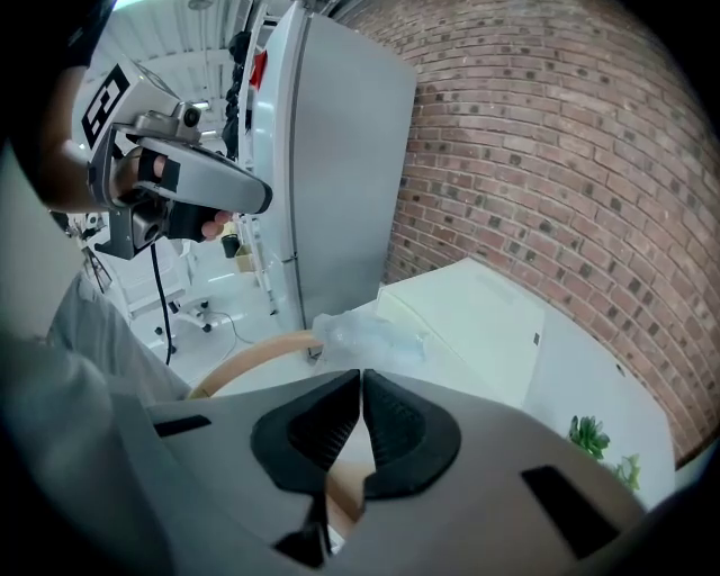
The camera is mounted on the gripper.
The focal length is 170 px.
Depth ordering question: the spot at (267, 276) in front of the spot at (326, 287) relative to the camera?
No
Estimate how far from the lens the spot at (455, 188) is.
Roughly 0.593 metres
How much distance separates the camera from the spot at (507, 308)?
Roughly 0.261 metres
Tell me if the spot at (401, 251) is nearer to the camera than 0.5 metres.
No
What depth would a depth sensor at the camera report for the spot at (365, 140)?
Roughly 0.504 metres
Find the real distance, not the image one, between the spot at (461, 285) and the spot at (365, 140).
Roughly 0.593 metres
